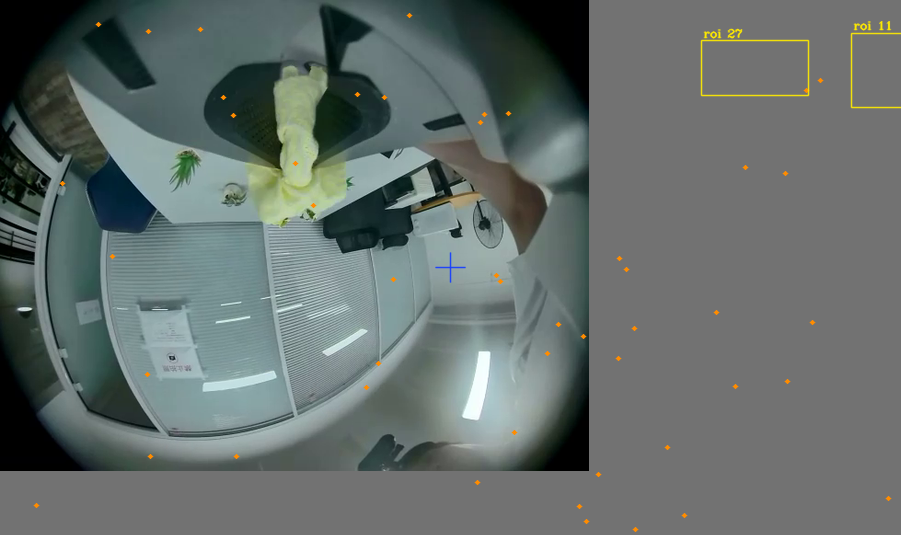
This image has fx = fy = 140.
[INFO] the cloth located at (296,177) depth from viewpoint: 98 millimetres
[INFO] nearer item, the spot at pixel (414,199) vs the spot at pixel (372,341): the spot at pixel (414,199)
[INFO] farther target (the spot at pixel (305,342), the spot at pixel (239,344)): the spot at pixel (305,342)
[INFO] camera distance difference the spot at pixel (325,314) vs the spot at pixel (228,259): 208 millimetres
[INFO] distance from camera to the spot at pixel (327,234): 1095 millimetres
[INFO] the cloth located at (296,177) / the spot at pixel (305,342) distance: 1163 millimetres
